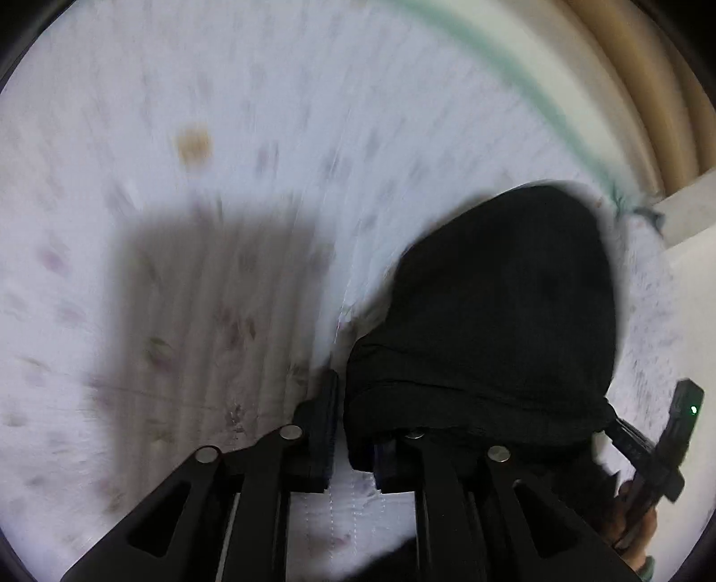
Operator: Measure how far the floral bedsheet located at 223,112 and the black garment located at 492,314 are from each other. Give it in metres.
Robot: 0.14 m
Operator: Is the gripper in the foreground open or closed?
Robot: Partly open
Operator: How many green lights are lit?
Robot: One
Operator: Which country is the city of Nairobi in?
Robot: Nairobi is in Kenya.
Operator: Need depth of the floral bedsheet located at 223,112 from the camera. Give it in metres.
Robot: 0.08 m
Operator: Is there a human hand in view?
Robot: Yes, part of a hand is visible near the lower right.
